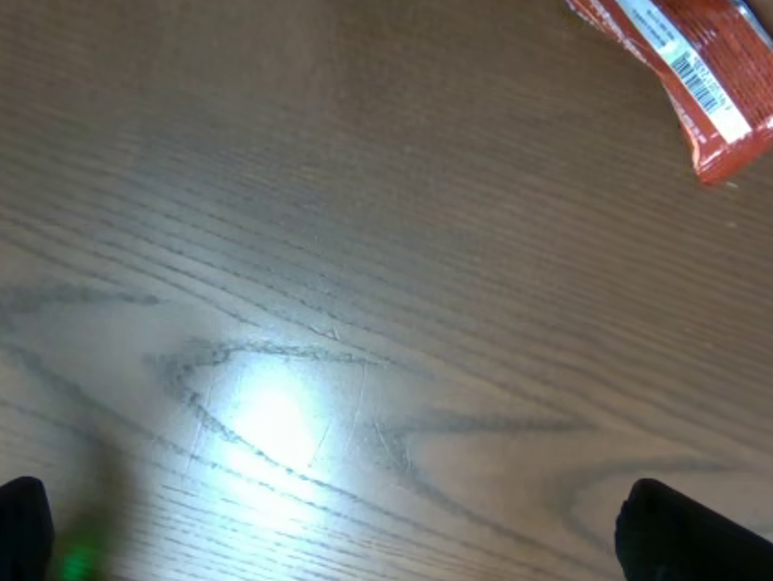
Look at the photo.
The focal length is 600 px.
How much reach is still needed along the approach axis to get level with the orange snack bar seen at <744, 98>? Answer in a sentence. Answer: The forward distance from the fingertips along the gripper's pointing direction to the orange snack bar seen at <744, 98> is 7.0in.
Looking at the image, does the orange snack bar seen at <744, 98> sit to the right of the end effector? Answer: yes
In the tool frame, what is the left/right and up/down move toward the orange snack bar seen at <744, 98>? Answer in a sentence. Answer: To line the gripper up with the orange snack bar seen at <744, 98> in its own frame, it should move 6.6in right and 1.6in up.
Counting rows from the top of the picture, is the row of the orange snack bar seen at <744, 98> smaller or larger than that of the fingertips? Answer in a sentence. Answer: The row number is smaller for the orange snack bar seen at <744, 98>.
